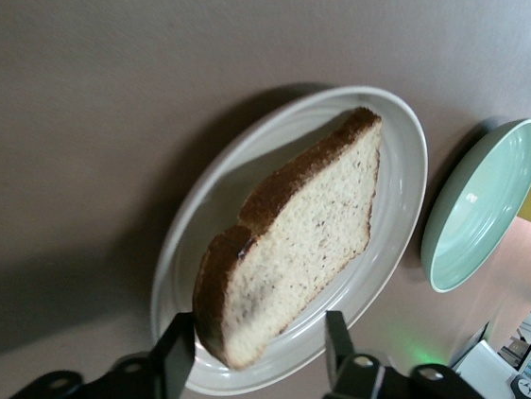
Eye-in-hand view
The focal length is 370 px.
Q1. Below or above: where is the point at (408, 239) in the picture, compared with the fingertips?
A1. Above

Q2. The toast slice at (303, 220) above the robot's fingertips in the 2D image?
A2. Yes

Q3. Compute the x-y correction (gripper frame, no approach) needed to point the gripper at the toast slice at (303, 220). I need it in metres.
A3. Right 0.019 metres and up 0.047 metres

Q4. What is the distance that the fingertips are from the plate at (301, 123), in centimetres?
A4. Around 10.2 centimetres

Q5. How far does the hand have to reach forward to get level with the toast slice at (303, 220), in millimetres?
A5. Around 13 millimetres

